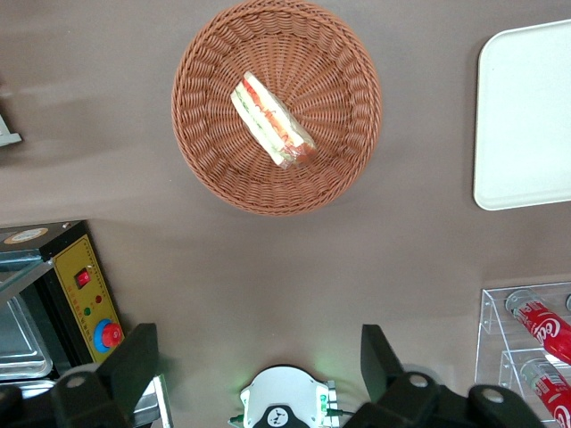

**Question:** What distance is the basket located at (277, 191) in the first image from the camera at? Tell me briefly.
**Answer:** 55.3 centimetres or so.

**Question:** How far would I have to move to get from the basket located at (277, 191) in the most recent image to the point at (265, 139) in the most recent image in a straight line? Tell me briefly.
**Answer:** approx 12.8 centimetres

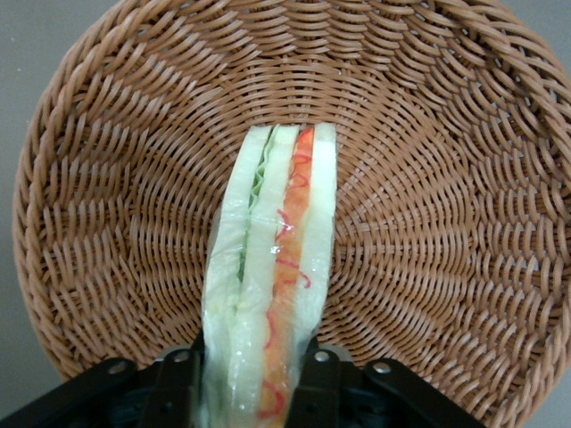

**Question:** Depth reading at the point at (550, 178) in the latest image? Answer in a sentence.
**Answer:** It's 16.6 centimetres away.

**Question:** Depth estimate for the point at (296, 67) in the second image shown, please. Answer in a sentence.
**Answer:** It's 19.5 centimetres away.

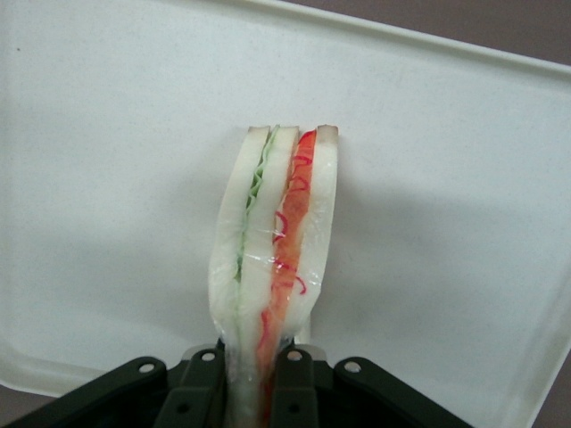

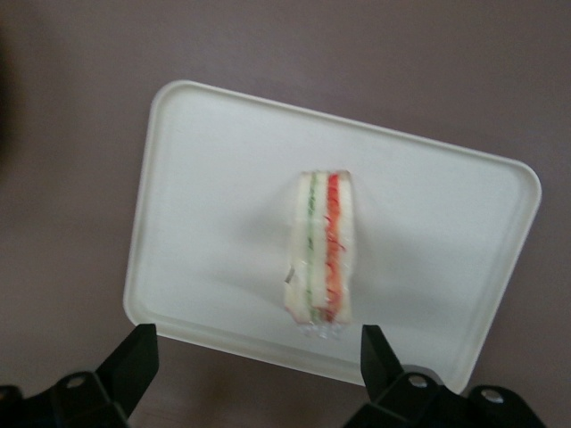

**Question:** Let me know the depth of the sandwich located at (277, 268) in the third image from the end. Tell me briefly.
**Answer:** 13.5 centimetres from the camera.

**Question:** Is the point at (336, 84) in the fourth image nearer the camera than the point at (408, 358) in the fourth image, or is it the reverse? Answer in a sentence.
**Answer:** That's the point at (336, 84) in the fourth image.

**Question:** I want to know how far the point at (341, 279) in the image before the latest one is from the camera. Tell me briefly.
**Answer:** Somewhere near 21.7 centimetres.

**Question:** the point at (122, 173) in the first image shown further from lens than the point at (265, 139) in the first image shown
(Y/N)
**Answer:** Y

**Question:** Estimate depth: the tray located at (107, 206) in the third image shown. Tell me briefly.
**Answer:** 21.0 centimetres or so.

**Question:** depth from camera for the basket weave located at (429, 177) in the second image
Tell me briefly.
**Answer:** Close to 20.1 centimetres.

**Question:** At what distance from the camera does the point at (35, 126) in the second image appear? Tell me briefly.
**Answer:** About 16.5 centimetres.

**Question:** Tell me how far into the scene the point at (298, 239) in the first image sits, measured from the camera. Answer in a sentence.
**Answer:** That's 60.9 centimetres.

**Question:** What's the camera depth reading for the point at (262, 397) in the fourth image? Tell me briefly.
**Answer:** Close to 39.4 centimetres.

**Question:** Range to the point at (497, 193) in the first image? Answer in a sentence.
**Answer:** It's 56.2 centimetres away.

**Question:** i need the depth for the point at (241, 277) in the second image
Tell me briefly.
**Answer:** Approximately 13.3 centimetres.

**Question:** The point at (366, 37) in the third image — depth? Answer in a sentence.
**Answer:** I'd estimate 18.0 centimetres.

